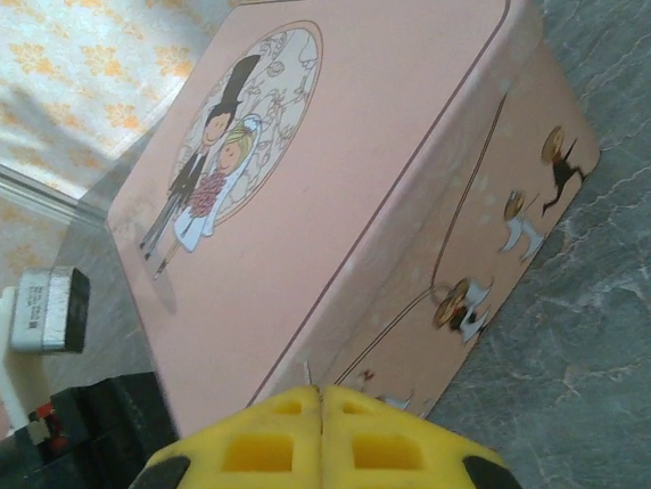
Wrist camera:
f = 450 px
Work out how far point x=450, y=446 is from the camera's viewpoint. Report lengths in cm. around 6.7 centimeters
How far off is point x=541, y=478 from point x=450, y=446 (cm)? around 10.8 centimeters
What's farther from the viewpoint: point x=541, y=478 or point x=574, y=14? point x=574, y=14
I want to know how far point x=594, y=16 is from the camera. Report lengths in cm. around 20.4 centimeters
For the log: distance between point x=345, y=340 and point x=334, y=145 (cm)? around 6.4 centimeters
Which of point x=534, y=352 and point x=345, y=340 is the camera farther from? point x=534, y=352
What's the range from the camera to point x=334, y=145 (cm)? around 14.9 centimeters
